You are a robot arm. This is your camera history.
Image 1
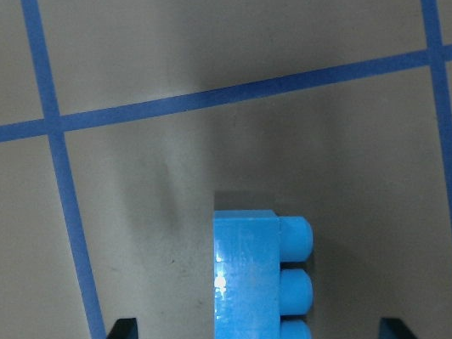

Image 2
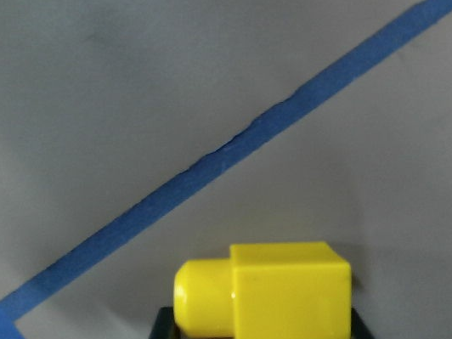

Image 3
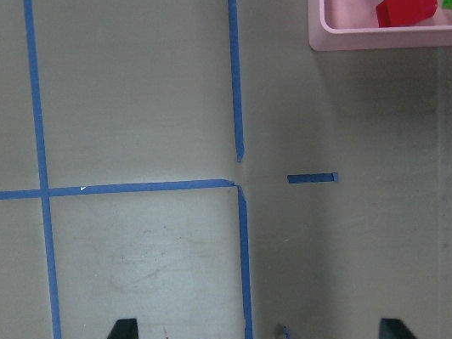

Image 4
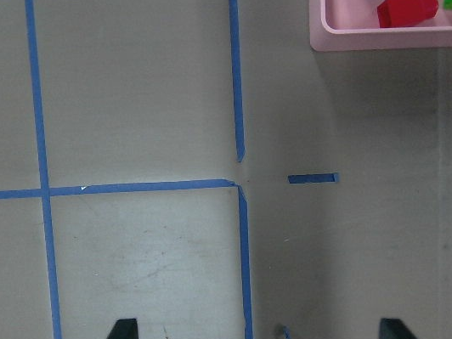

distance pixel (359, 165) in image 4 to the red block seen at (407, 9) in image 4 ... 18.0 centimeters
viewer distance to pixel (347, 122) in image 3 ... 47.0 centimeters
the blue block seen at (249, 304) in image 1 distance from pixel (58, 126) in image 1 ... 14.6 centimeters
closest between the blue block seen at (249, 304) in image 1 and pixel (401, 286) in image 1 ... the blue block seen at (249, 304) in image 1
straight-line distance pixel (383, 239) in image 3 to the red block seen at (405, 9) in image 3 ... 26.6 centimeters
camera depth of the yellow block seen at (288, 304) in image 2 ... 12.7 centimeters
